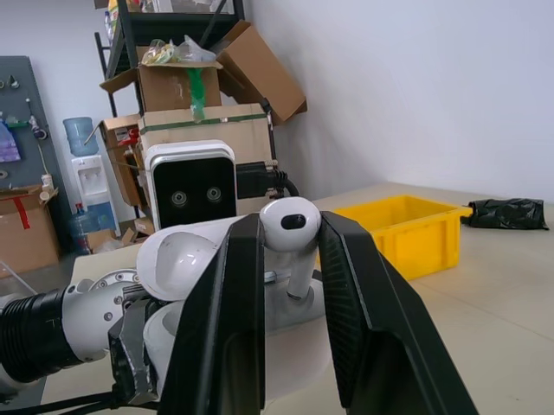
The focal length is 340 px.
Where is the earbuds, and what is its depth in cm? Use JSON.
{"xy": [289, 226], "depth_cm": 9.2}
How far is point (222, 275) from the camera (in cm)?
6.7
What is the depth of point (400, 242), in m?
0.395
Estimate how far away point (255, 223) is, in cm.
8.5
